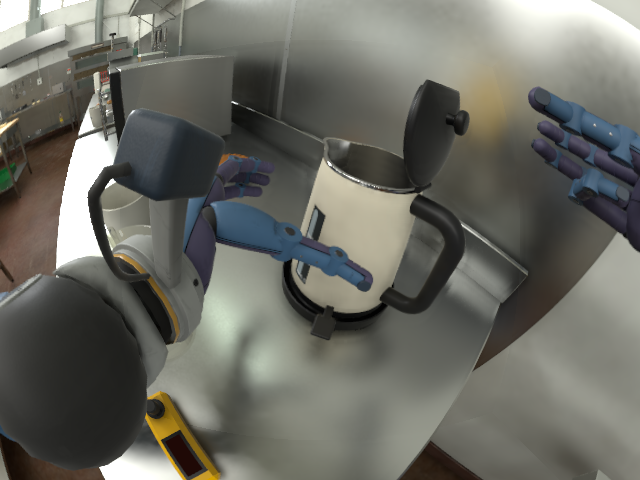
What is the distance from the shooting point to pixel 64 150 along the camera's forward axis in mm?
2489

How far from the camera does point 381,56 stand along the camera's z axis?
43.3cm

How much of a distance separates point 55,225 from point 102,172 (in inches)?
108.07

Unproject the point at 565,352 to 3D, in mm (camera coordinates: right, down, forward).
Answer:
(544, 249, 337)

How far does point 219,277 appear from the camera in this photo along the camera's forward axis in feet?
1.24

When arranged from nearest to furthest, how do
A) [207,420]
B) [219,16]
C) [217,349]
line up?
1. [207,420]
2. [217,349]
3. [219,16]

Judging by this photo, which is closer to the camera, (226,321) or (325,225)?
(325,225)

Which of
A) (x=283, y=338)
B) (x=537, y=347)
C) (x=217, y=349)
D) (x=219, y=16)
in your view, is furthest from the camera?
(x=219, y=16)

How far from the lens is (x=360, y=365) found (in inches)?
12.16

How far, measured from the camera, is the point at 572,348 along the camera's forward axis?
1.057 feet

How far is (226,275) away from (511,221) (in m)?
0.51

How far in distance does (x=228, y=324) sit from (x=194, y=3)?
165.2 centimetres

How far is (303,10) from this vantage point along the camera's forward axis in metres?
0.50

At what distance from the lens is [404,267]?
0.46 metres

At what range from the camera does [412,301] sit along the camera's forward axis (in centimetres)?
30.1

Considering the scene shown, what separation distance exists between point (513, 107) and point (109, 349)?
533 millimetres

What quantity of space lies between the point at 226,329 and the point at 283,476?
0.669 feet

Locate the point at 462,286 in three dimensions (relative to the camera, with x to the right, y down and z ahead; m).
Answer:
(0.283, 0.092, 0.447)

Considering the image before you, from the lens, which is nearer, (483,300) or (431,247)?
(483,300)

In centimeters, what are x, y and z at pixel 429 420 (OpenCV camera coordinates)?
(14.3, 23.6, 25.3)

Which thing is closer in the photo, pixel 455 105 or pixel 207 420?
pixel 455 105

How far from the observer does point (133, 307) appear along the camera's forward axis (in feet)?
0.31

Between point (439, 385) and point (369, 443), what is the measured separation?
0.13m
